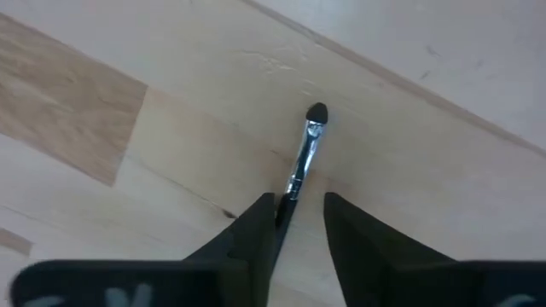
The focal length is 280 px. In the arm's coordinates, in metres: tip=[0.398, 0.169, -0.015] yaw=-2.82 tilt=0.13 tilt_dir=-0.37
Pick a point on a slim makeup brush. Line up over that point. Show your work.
Slim makeup brush: pixel (304, 158)
Spot straight below the gripper: (300, 201)
Error right in the image: about 0.000 m
Error up in the image: about 0.020 m
Image right, in the arm's axes = (cos(yaw), sin(yaw)) = (cos(-2.82), sin(-2.82)) = (-0.949, -0.316)
Image up, in the arm's axes = (-sin(yaw), cos(yaw)) = (0.316, -0.949)
Move = error right * image right + error up * image up = 0.000 * (-0.949, -0.316) + 0.020 * (0.316, -0.949) = (0.006, -0.019) m
Goal = tip + move = (0.398, 0.169) + (0.006, -0.019) = (0.404, 0.150) m
Distance to move = sqrt(0.006^2 + (-0.019)^2) = 0.01992 m
Lined up to begin with (within 0.02 m)? 0.01992 < 0.02, so yes
